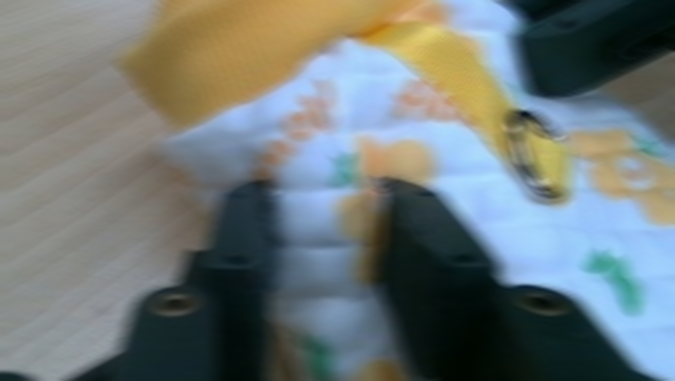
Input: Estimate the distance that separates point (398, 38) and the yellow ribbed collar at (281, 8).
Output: Approx. 27 mm.
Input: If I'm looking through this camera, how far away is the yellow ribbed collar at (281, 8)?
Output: Approx. 111 mm.
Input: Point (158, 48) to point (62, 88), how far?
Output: Approx. 73 mm.
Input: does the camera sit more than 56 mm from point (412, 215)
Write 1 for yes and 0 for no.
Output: 1
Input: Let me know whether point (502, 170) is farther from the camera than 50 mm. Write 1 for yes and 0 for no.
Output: 1
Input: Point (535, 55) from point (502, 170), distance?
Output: Approx. 52 mm.
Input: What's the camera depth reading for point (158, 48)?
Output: Approx. 100 mm.
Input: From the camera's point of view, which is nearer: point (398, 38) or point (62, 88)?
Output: Point (398, 38).
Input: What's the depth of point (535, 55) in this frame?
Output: Approx. 137 mm.
